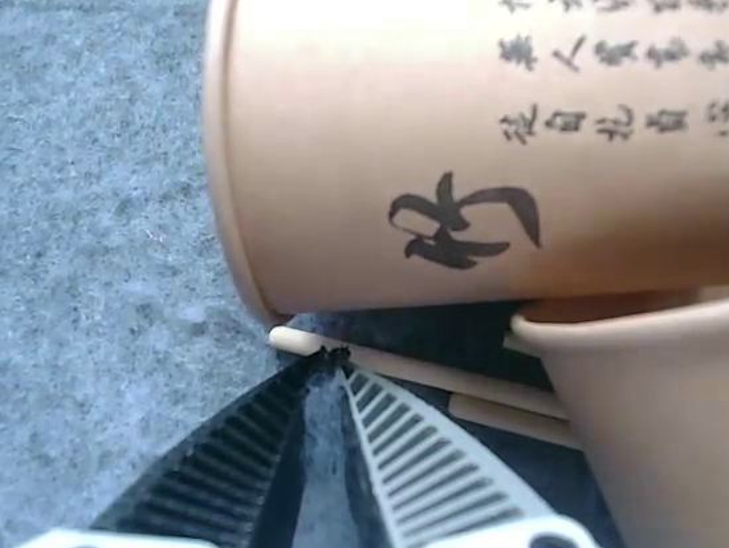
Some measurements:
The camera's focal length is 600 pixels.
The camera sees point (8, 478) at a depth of 15 centimetres.
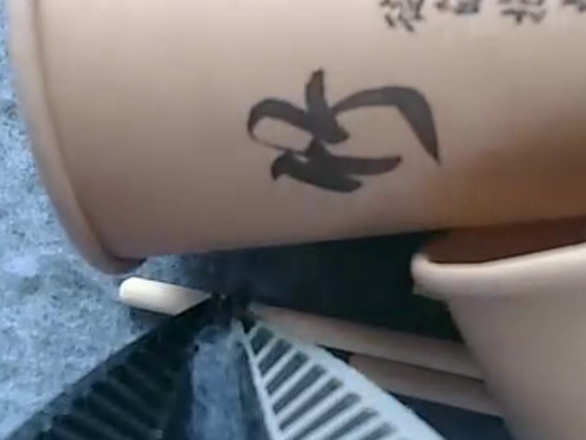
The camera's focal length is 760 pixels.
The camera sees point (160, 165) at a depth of 9 centimetres.
